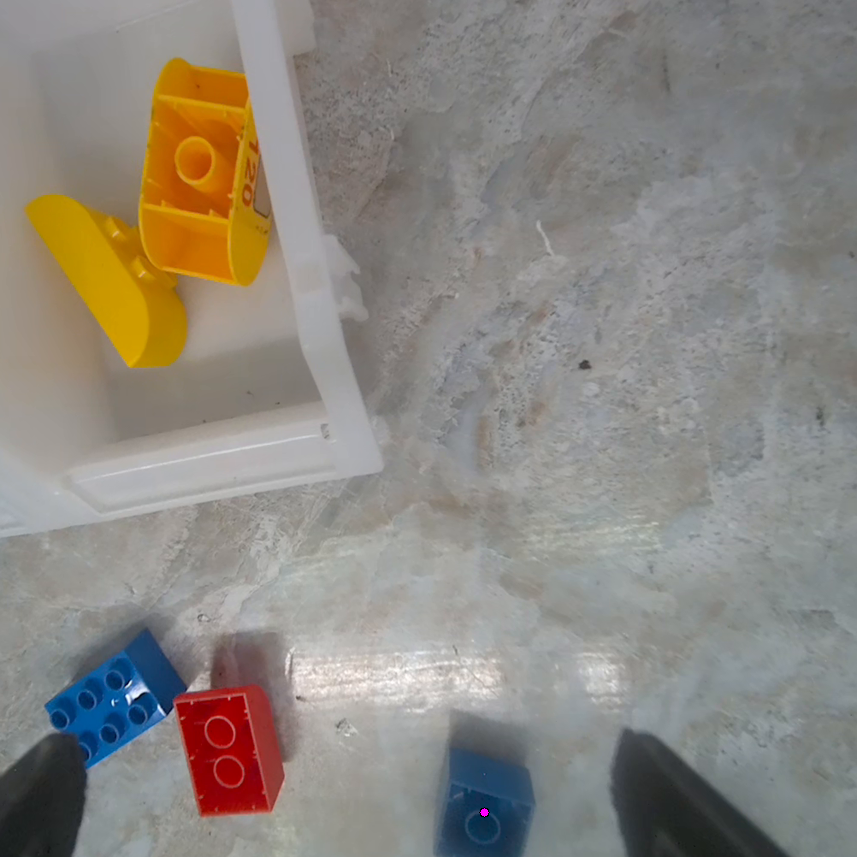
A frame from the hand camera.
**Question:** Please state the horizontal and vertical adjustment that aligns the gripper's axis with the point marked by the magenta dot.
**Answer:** right 53mm, down 130mm

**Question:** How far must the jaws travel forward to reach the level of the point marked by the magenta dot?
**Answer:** 72mm

